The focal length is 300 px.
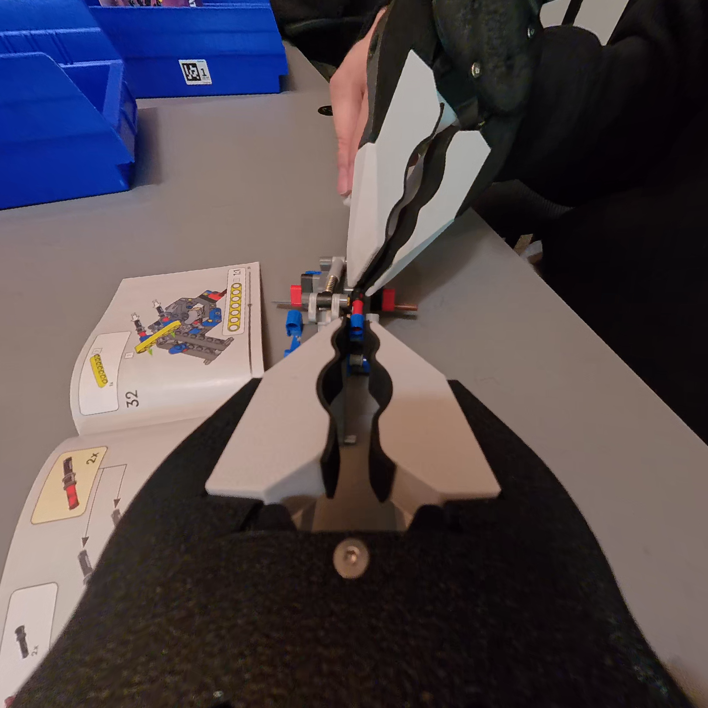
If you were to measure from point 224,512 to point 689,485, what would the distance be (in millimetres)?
236

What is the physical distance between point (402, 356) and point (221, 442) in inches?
2.52

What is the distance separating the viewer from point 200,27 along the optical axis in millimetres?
441

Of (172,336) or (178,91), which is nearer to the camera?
(172,336)

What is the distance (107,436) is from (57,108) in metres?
0.266

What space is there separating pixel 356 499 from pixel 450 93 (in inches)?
8.44

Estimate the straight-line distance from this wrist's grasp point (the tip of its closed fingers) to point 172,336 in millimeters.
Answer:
122

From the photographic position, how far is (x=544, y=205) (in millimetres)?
342

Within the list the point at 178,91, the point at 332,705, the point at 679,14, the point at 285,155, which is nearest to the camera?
the point at 332,705

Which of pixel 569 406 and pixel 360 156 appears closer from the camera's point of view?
pixel 360 156

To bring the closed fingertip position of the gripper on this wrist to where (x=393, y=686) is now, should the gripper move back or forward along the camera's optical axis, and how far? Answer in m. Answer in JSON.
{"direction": "back", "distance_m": 0.115}

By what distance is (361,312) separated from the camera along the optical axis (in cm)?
14.9

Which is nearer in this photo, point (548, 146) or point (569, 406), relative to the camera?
point (569, 406)

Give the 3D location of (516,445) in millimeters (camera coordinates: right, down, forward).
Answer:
(41, 23, 75)

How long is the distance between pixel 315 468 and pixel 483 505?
0.121ft

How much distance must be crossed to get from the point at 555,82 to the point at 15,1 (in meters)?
0.523

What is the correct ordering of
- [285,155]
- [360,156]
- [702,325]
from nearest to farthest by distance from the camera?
[360,156], [702,325], [285,155]

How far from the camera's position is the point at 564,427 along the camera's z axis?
0.584 feet

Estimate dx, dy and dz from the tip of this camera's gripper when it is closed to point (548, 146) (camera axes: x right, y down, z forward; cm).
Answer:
(15.8, -15.5, 8.9)

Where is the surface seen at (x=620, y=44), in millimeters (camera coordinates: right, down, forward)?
(201, -234, 225)

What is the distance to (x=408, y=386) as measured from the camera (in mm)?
94

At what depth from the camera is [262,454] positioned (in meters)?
0.072

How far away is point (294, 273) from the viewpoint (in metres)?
0.243

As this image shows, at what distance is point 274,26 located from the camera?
0.457 metres

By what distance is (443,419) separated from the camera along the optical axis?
82mm

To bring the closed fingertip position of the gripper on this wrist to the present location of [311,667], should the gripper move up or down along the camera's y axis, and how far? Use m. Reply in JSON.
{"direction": "down", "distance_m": 0.056}

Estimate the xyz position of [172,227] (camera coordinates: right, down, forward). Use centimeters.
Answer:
(-16.6, -11.6, 27.2)
